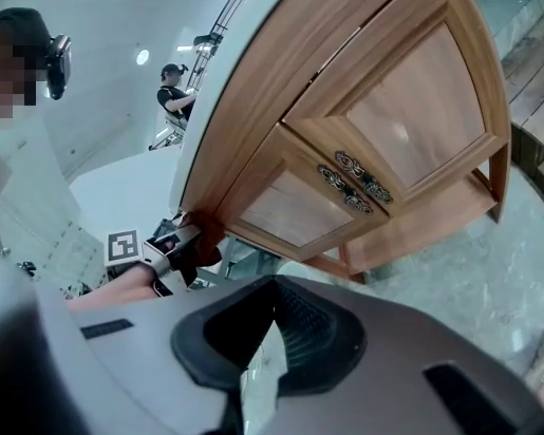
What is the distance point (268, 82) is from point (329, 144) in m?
0.099

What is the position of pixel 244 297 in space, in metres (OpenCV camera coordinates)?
(-0.014, 0.042, 0.080)

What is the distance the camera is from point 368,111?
0.442ft

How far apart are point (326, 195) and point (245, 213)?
158mm

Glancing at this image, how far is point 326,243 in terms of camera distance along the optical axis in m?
0.354

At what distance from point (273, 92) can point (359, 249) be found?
0.574 meters

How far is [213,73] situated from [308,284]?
0.675 ft

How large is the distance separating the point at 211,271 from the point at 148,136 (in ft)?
15.128

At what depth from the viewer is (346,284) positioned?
641 mm

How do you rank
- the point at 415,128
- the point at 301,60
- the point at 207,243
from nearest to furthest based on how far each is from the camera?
1. the point at 301,60
2. the point at 415,128
3. the point at 207,243

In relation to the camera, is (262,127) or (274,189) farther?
(274,189)

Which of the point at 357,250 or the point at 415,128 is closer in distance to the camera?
the point at 415,128

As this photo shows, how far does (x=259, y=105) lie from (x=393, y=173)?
0.203 m

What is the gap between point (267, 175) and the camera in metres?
0.227

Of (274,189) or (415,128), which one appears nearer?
(415,128)

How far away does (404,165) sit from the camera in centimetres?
17.5

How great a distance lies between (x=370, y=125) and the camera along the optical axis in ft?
0.481

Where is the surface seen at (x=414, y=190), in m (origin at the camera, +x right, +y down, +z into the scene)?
(0.217, -0.036, 0.190)

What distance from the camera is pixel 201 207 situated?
12.06 inches

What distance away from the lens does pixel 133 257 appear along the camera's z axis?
199mm

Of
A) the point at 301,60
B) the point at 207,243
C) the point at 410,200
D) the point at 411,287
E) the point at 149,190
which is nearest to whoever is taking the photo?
the point at 301,60

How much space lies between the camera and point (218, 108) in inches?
5.97

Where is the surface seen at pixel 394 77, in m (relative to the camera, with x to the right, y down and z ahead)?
(0.124, -0.138, 0.099)
